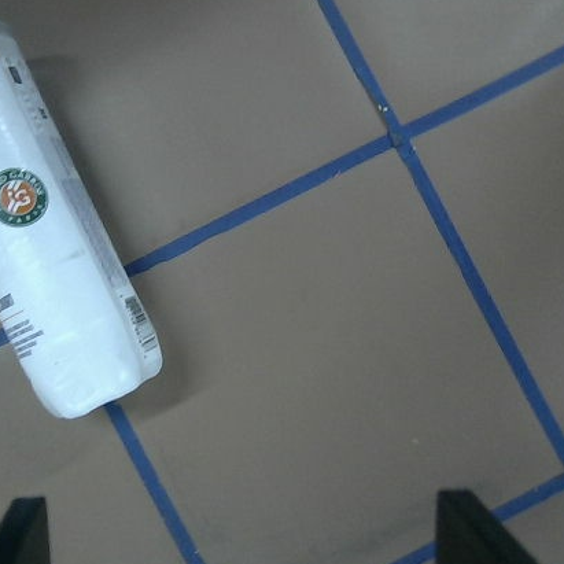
TCP correction for the round logo at (15, 194) = 10.2 centimeters to the left, then 8.4 centimeters up
end effector to the round logo at (15, 194) axial = 17.2 centimeters
